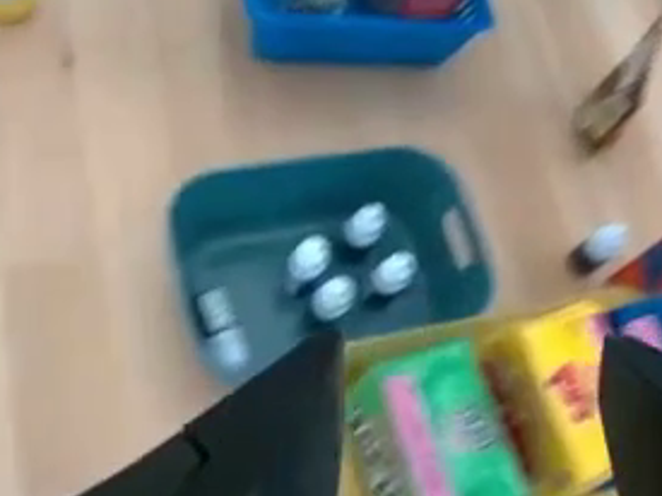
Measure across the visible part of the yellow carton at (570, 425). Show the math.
True size: about 7.0 cm
Opposite edges: (536, 318), (591, 490)
Size in pixels = sqrt((591 - 536)^2 + (490 - 318)^2) = 181 px
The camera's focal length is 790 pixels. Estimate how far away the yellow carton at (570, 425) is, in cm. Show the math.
Depth = focal length * true size / size in pixels = 790 * 7.0 / 181 = 30.6 cm
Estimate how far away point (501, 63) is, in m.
0.551
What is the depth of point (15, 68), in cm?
43.5
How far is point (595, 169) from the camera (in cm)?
53.6
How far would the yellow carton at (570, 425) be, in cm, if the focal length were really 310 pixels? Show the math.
Depth = focal length * true size / size in pixels = 310 * 7.0 / 181 = 12.0 cm
